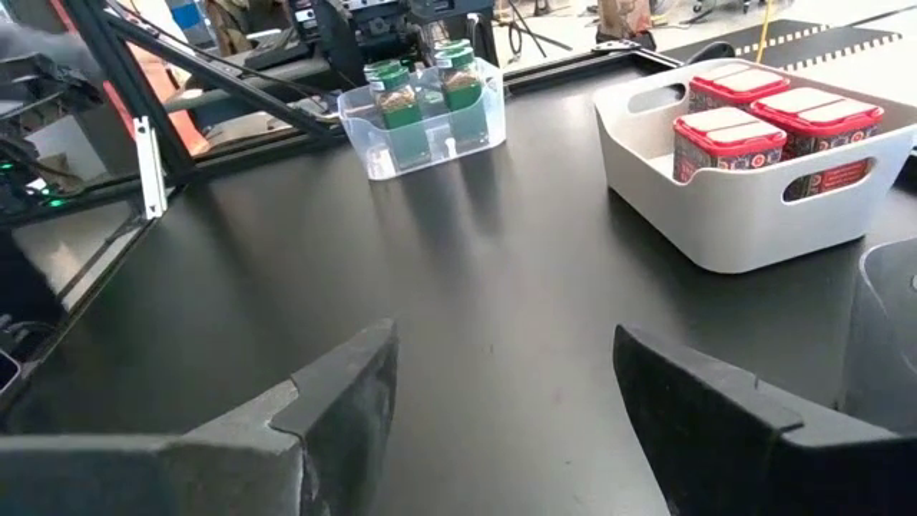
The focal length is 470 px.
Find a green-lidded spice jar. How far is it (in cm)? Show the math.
Pixel: (396, 99)
Edges: (387, 72), (417, 164)
Apparent span = √((417 − 387)² + (164 − 72)²) = 97 px
Physical span ≈ 10.9 cm
Depth = focal length × physical span ÷ apparent span = 470 × 10.9 ÷ 97 = 52.8 cm
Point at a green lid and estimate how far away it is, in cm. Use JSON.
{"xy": [453, 58], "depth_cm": 52.3}
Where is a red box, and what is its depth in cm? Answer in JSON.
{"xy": [724, 141], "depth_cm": 28.6}
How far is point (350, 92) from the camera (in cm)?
62.1
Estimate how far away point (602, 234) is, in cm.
38.6
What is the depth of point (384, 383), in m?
0.10
